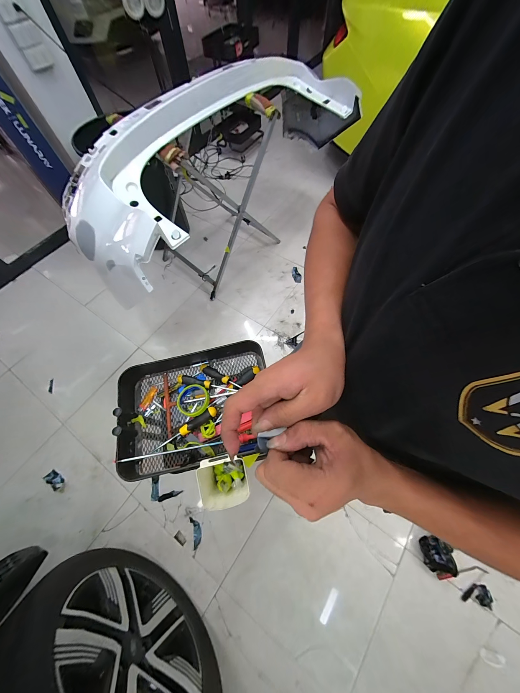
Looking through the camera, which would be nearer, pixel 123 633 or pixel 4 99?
pixel 123 633

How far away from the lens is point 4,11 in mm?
1217

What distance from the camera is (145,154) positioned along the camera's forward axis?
38.19 inches

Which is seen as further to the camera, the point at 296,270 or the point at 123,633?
the point at 296,270

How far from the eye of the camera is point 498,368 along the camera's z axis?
149 millimetres

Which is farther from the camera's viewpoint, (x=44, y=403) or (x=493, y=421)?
(x=44, y=403)

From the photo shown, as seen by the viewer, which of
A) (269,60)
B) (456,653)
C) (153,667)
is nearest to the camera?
(153,667)

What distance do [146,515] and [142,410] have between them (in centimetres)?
84.0

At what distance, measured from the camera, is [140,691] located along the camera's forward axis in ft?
2.146

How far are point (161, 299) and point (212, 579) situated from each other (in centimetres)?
161.6

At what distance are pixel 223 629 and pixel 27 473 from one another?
1.215 meters

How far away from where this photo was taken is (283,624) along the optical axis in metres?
1.019

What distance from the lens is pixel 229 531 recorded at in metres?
1.153

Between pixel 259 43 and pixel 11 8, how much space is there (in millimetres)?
1403

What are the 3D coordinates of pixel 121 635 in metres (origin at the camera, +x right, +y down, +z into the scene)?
(-0.437, 0.912, 0.745)

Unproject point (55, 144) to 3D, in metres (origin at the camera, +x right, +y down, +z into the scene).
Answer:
(-1.358, -1.341, 1.571)

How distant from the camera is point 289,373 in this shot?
0.698 ft

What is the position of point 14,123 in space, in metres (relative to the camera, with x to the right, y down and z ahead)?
(-1.409, -1.282, 1.355)

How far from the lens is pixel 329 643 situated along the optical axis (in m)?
0.987

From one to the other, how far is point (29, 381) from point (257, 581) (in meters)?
1.722

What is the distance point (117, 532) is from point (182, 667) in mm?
595

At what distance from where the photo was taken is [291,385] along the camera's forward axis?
0.212 m

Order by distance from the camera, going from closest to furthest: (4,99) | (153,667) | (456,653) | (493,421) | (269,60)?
(493,421) < (153,667) < (456,653) < (269,60) < (4,99)
